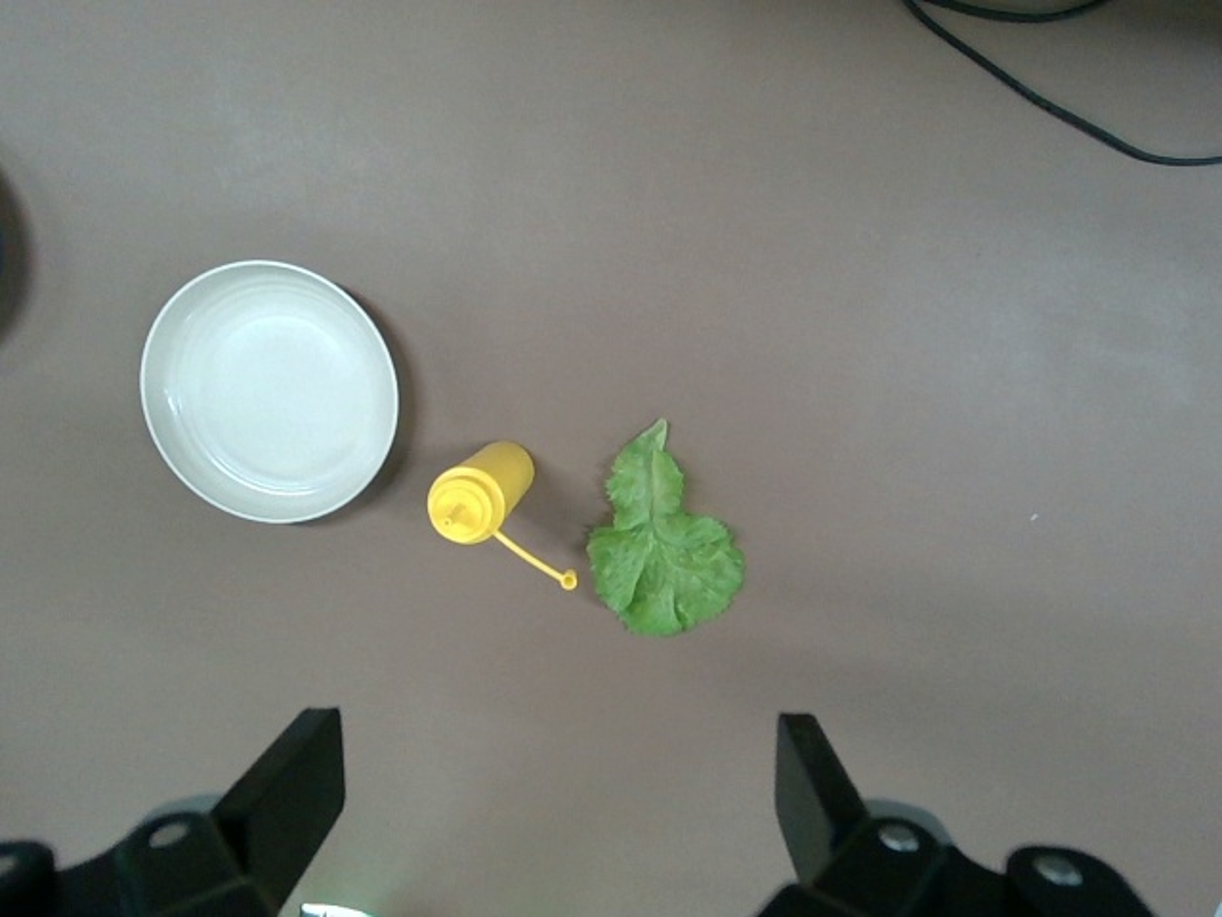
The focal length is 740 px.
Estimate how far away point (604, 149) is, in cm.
54.3
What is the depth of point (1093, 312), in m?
0.551
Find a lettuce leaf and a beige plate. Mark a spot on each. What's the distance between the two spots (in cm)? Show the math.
Lettuce leaf: at (661, 547), depth ≈ 57.5 cm
Beige plate: at (272, 388), depth ≈ 57.5 cm
Offset across the image ≈ 32.8 cm
Depth offset = 57.5 - 57.5 = 0.0 cm
Total distance = √(offset across the image² + depth offset²) = √(32.8² + 0.0²) = 32.8 cm
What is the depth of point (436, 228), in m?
0.556
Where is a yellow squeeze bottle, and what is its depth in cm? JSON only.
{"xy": [478, 495], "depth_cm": 43.5}
